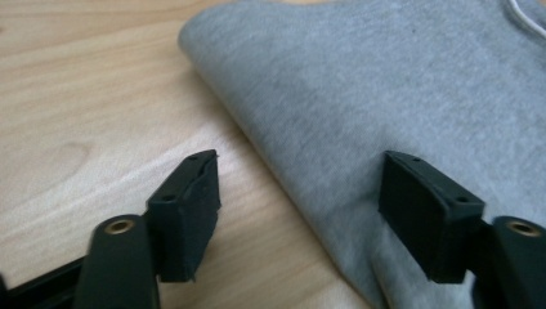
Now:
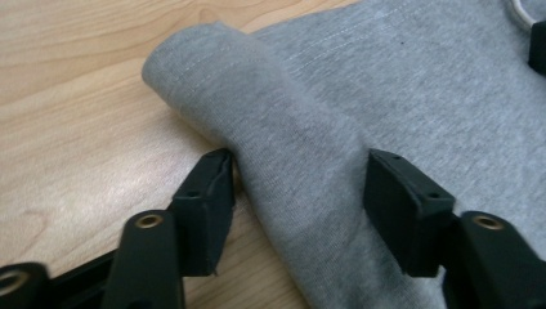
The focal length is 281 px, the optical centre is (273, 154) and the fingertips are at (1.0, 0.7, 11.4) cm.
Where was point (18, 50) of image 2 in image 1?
[64, 1]
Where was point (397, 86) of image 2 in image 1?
[410, 65]
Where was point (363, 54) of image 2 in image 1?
[381, 36]
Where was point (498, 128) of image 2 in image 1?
[494, 108]
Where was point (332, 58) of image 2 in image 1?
[354, 35]
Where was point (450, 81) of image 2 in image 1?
[454, 66]
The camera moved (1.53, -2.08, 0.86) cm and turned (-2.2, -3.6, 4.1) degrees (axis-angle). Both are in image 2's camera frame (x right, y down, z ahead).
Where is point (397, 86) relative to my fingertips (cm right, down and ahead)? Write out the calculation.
In image 1: (410, 65)
Lens distortion: small
Corrected for the turn = (410, 65) rotated by (2.2, 3.6, -4.1) degrees = (427, 39)
Shift in y = 39 - 86 = -47 px
Pixels from centre = 39 - 154 = -115 px
Depth = (focal length * move down - pixels from centre * move ahead) / shift = (281 * (-2.08) - (-115) * 0.86) / (-47) = (-584.48 - (-98.9)) / (-47) = -485.58 / (-47) = 10.3 cm
Right of the camera = (x - centre x) * depth / focal length = (397 - 273) * 10.3 / 281 = 4.5 cm
Down from the camera = (y - centre y) * depth / focal length = (86 - 154) * 10.3 / 281 = -2.5 cm
From the fingertips = (right, down, depth) - fingertips = (4.5, -2.5, 10.3) - (1.0, 0.7, 11.4) = (3.5, -3.2, -1.1) cm
Between the fingers? no
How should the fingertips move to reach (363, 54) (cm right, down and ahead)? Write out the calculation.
In image 1: (381, 36)
Lens distortion: small
Corrected for the turn = (381, 36) rotated by (2.2, 3.6, -4.1) degrees = (394, 11)
Shift in y = 11 - 54 = -43 px
Pixels from centre = 11 - 154 = -143 px
Depth = (focal length * move down - pixels from centre * move ahead) / shift = (281 * (-2.08) - (-143) * 0.86) / (-43) = (-584.48 - (-122.98)) / (-43) = -461.5 / (-43) = 10.7 cm
Right of the camera = (x - centre x) * depth / focal length = (363 - 273) * 10.7 / 281 = 3.4 cm
Down from the camera = (y - centre y) * depth / focal length = (54 - 154) * 10.7 / 281 = -3.8 cm
From the fingertips = (right, down, depth) - fingertips = (3.4, -3.8, 10.7) - (1.0, 0.7, 11.4) = (2.4, -4.5, -0.7) cm
Between the fingers? no
